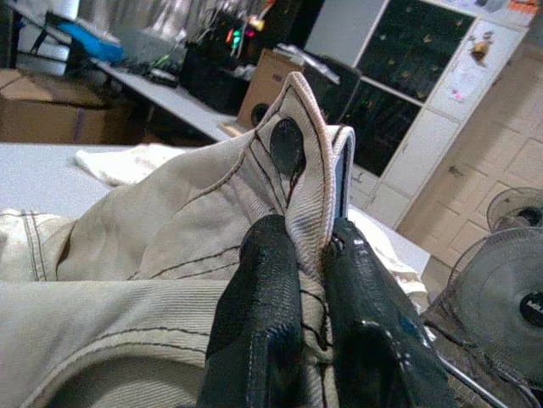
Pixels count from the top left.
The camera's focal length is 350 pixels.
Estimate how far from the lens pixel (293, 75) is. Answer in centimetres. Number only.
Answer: 9.7
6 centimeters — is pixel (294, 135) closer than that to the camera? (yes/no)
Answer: no
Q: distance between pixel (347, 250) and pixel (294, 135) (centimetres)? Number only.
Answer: 3.7
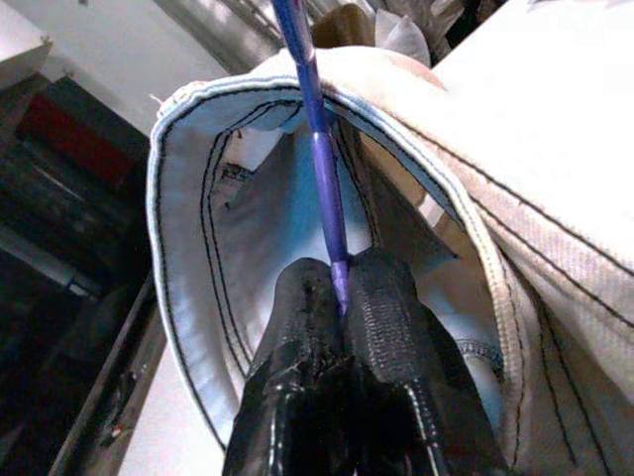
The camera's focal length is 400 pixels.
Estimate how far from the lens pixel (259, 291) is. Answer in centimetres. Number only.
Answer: 15.0
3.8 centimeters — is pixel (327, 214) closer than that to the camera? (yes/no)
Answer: no
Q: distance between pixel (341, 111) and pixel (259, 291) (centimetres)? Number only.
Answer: 8.0
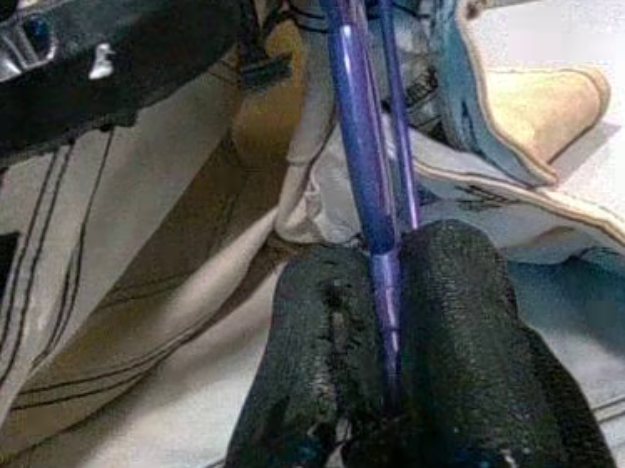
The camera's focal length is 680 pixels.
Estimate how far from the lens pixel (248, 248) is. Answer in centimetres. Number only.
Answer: 31.4
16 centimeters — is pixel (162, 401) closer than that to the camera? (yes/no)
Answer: no
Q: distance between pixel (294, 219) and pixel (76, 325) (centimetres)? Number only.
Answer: 8.8
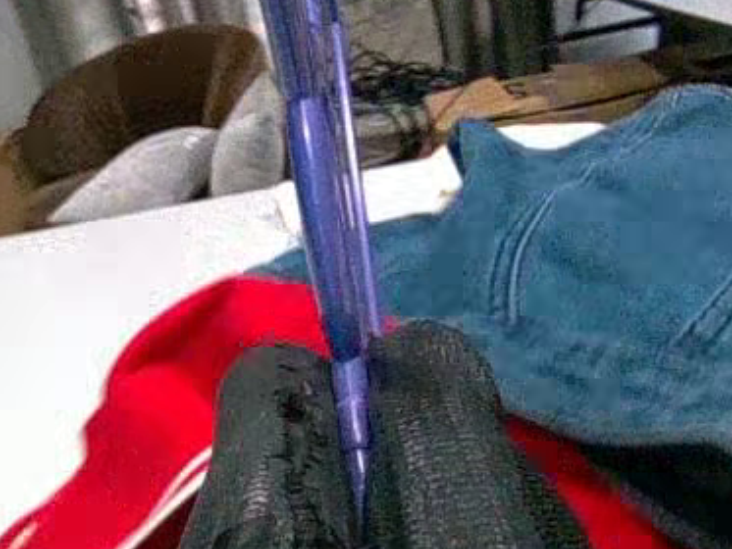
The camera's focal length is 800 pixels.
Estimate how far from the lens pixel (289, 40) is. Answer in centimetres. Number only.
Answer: 9.3
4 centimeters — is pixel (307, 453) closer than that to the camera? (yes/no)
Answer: no
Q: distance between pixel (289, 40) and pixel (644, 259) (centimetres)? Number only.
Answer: 21.8
